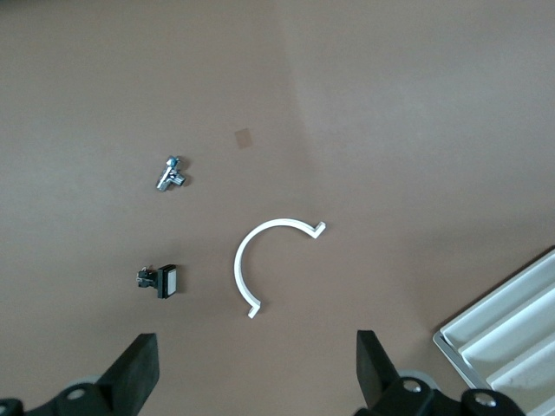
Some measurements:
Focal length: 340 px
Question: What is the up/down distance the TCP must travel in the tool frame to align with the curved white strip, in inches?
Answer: up by 0.3 inches

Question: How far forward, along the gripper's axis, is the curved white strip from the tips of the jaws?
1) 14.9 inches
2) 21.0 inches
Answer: 1

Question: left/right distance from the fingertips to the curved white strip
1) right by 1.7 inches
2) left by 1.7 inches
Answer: 1

